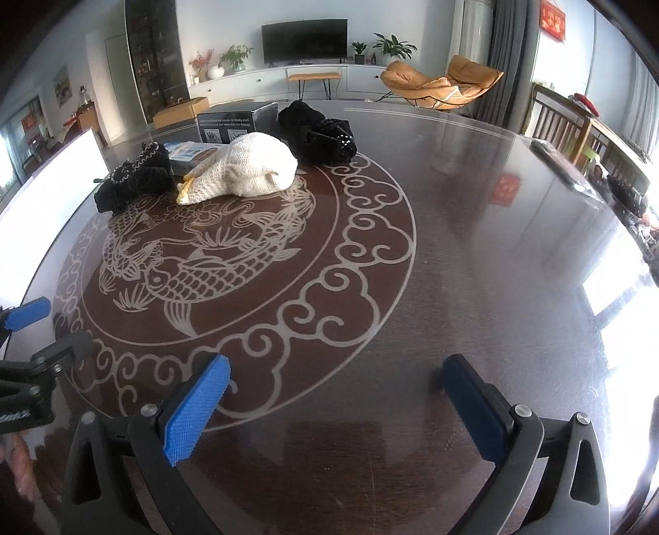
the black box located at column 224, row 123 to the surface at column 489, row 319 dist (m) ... 0.286
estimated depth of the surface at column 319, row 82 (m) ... 1.923
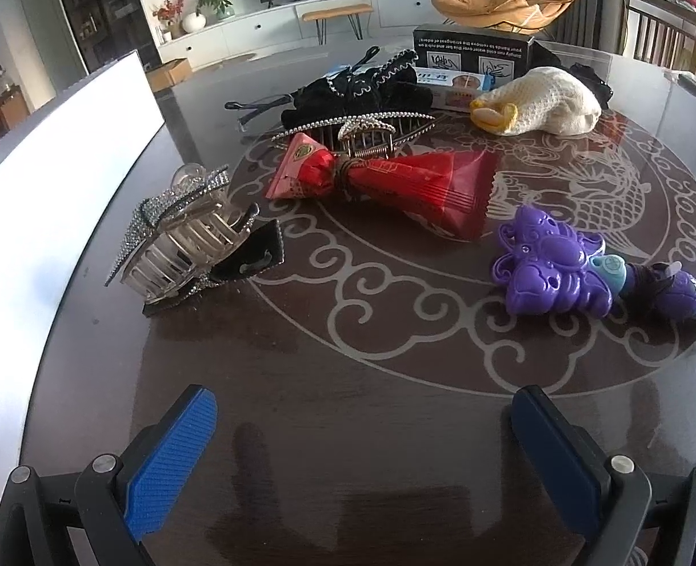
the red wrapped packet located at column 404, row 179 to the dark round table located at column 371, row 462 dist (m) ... 0.117
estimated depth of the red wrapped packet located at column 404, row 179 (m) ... 0.152
